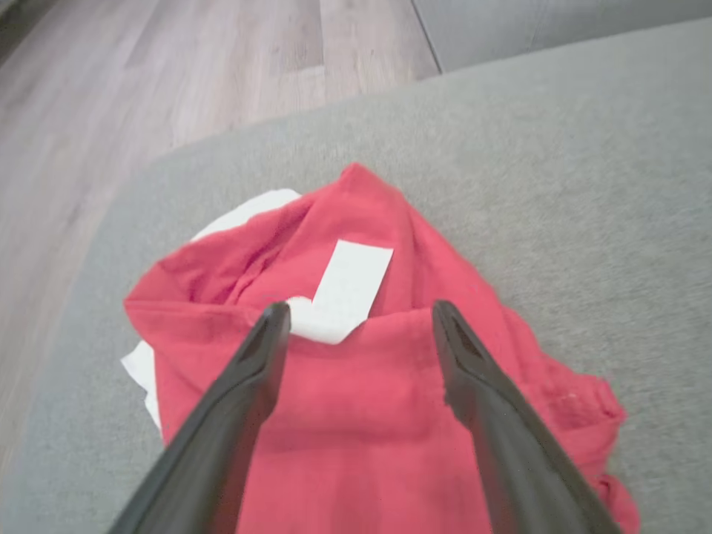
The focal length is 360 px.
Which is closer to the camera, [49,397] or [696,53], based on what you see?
[49,397]

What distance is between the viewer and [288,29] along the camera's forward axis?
1.14 m

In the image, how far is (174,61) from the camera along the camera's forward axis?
1.18 m

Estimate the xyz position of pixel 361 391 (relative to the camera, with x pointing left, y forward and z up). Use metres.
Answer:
(-0.002, 0.121, -0.042)

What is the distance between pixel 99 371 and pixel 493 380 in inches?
8.66

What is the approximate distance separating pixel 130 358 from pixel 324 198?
140 millimetres

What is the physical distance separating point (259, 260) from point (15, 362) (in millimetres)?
836

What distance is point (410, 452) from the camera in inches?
4.48

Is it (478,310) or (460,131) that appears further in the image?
(460,131)

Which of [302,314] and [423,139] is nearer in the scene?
[302,314]

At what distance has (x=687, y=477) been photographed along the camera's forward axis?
0.12m

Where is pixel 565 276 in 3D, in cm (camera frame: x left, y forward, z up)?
(-9.7, 16.5, -0.4)

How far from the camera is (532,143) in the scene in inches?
8.38

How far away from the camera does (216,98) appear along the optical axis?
3.327 ft

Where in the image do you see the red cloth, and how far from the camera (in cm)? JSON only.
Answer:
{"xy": [359, 401], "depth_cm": 12.0}

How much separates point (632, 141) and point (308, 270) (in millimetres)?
192

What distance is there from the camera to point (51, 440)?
188 mm

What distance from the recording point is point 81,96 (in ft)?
3.89
